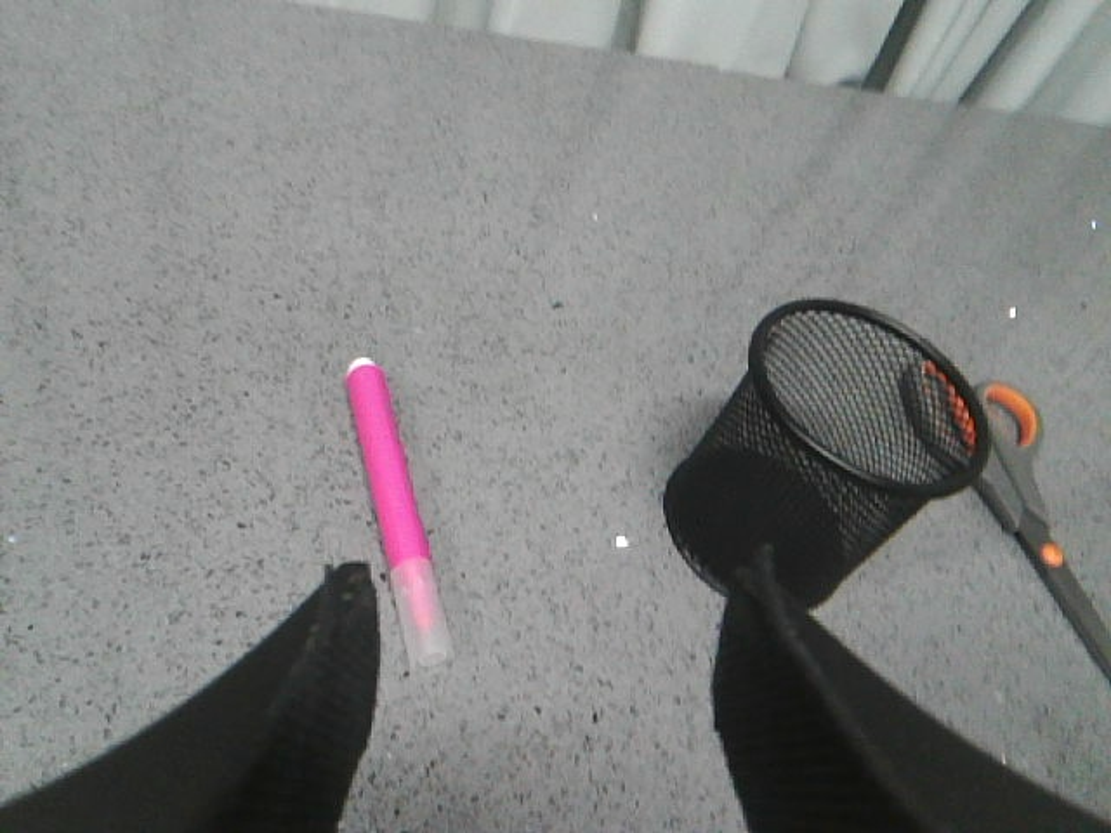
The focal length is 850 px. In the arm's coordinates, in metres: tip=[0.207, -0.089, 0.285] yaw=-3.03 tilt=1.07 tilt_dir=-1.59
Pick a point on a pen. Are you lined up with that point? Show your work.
Pen: at (426, 637)
Where the gripper would land if lowered straight down: below the image
Gap right in the image ≈ 0.005 m
Gap up in the image ≈ 0.070 m
Image right, in the arm's axes = (cos(yaw), sin(yaw)) = (cos(-3.03), sin(-3.03)) = (-0.994, -0.111)
Image up, in the arm's axes = (-sin(yaw), cos(yaw)) = (0.111, -0.994)
Move = gap right × image right + gap up × image up = 0.005 × (-0.994, -0.111) + 0.070 × (0.111, -0.994) = (0.003, -0.070) m
New position = tip + move = (0.207, -0.089) + (0.003, -0.070) = (0.210, -0.159) m
Length of the move = √(0.003² + (-0.070)²) = 0.070 m
Lined up (within 0.02 m)? 0.070 ≥ 0.02, so no
